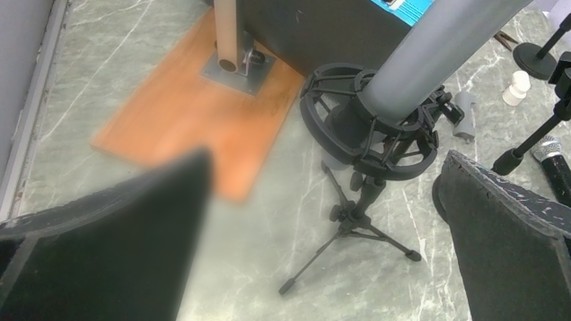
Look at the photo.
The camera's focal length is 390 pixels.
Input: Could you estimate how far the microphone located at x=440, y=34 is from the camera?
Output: 7.5 inches
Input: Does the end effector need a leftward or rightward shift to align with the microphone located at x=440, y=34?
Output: right
